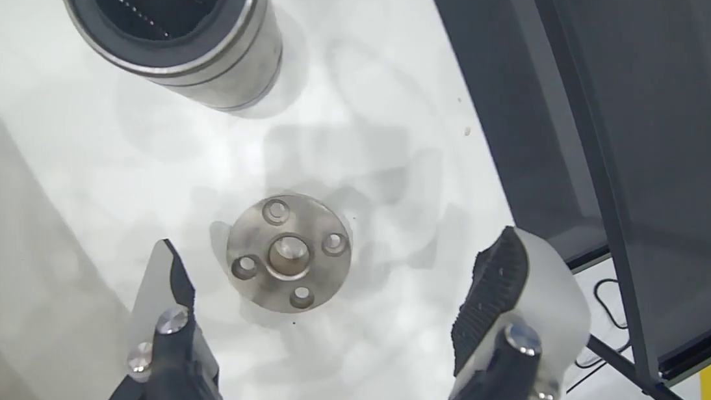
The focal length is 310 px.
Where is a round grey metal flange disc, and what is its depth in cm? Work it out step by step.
Pixel: (288, 248)
Edges: (227, 253), (350, 253)
Span in pixels = 350 - 227 = 123 px
Real span ~ 5.4 cm
Distance from the camera = focal length * real span / span in pixels = 310 * 5.4 / 123 = 13.6 cm
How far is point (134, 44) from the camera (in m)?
0.08
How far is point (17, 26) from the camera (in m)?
0.13
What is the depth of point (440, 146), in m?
0.15
